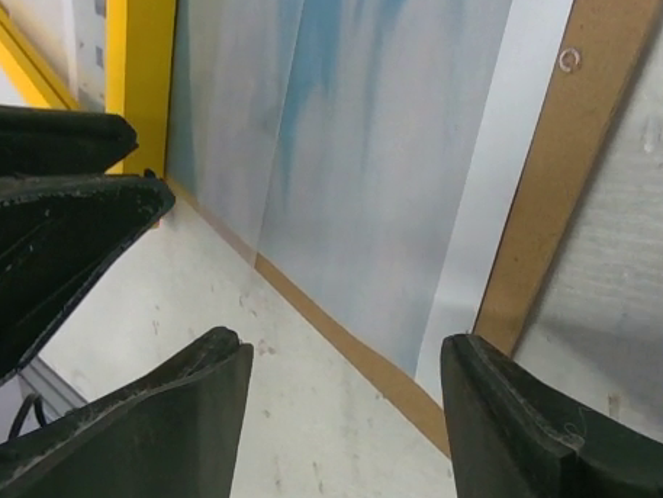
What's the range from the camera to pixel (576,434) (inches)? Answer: Approximately 3.2 inches.
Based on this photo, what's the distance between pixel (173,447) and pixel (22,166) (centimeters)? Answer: Roughly 16.3 centimeters in a straight line.
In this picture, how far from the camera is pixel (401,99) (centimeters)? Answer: Close to 17.3 centimeters.
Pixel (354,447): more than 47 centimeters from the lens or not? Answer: no
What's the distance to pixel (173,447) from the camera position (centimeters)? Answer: It's roughly 9.1 centimeters from the lens.
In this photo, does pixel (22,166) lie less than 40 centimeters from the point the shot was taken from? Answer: yes
